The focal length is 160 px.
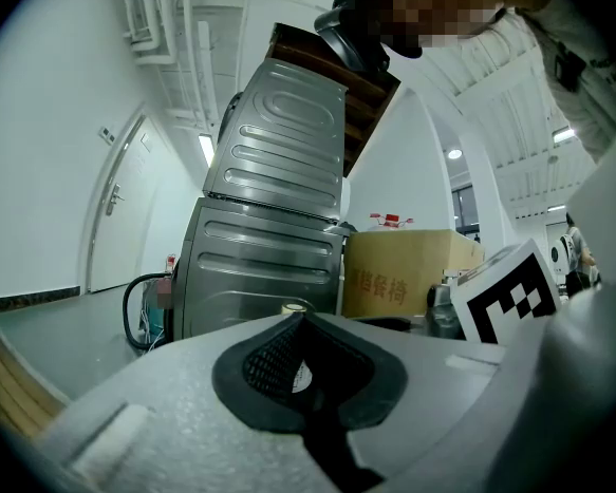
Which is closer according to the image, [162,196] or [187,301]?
[187,301]

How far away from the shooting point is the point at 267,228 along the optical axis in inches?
18.28

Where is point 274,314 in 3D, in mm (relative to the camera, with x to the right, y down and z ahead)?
(-100, 206, 460)

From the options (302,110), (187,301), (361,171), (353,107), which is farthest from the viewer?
(361,171)

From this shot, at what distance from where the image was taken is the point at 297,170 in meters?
0.51

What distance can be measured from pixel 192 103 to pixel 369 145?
2182 mm

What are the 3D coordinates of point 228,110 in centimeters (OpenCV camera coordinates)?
(-31.5, -54.7, 46.8)

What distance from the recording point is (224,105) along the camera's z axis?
1.43 meters

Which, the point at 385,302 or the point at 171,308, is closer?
the point at 171,308

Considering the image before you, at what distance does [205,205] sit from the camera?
15.67 inches

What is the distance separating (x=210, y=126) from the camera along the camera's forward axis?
1648 millimetres

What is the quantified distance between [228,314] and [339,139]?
0.76 meters

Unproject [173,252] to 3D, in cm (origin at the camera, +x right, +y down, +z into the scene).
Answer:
(-263.5, 16.5, 256.4)

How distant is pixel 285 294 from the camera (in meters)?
0.48

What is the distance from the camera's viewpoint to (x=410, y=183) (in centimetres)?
110.0

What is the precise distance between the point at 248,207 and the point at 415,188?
122.1cm

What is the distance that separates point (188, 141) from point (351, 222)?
3.03 m

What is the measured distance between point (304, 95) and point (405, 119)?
1223mm

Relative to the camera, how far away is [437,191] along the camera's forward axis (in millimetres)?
881

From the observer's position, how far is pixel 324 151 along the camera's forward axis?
0.55 m

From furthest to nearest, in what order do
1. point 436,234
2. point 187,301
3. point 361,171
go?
1. point 361,171
2. point 436,234
3. point 187,301

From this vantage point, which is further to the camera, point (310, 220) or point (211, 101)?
point (211, 101)

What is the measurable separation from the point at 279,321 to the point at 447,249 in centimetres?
53.5
